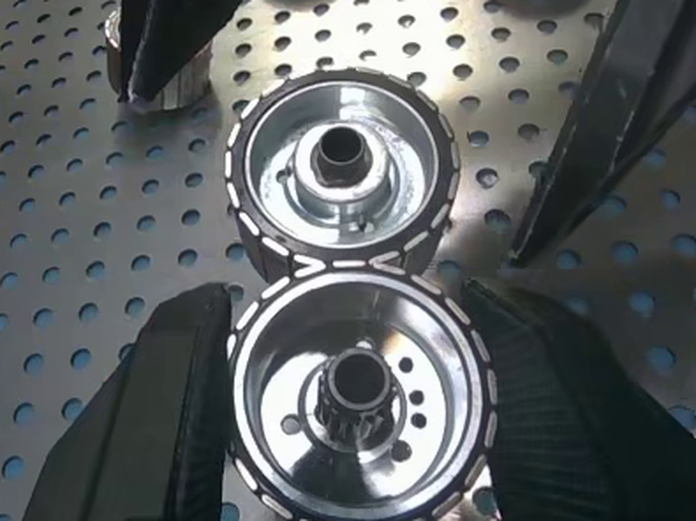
Give me the range from the camera to the shiny metal roller near (360,409).
(A) 7 inches (B) 4 inches
(B)

Give me the range from the camera to point (240,139).
(A) 7 inches (B) 5 inches
(B)

Give me the range from the camera to point (152,249).
(A) 3 inches (B) 5 inches (C) 2 inches (D) 8 inches
(D)

Give me the range from the camera to point (409,67).
(A) 4 inches (B) 9 inches (C) 6 inches
(B)

Give me the range from the camera to point (41,416).
(A) 7 inches (B) 3 inches (C) 15 inches (D) 2 inches
(A)

Give me the range from the camera to point (266,138).
(A) 5 inches (B) 2 inches (C) 11 inches
(A)

